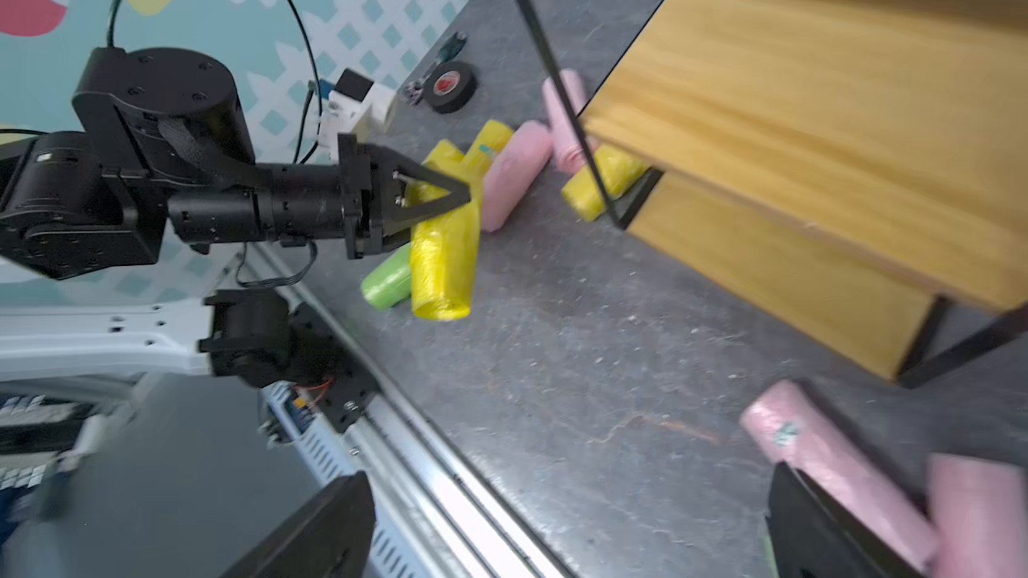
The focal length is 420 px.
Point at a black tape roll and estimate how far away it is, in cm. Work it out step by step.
Position in the image: (452, 83)
Endpoints: (430, 106), (470, 65)
Span in the image = √((470 - 430)² + (106 - 65)²) = 57 px
Actual span ≈ 8.8 cm
Depth = focal length · actual span / span in the image = 420 · 8.8 / 57 = 64.8 cm
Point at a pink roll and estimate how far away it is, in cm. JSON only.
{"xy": [794, 436], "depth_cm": 32.1}
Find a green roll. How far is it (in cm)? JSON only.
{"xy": [385, 287], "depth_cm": 51.8}
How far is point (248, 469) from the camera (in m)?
0.53
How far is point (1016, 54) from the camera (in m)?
0.25
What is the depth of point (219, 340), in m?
0.42
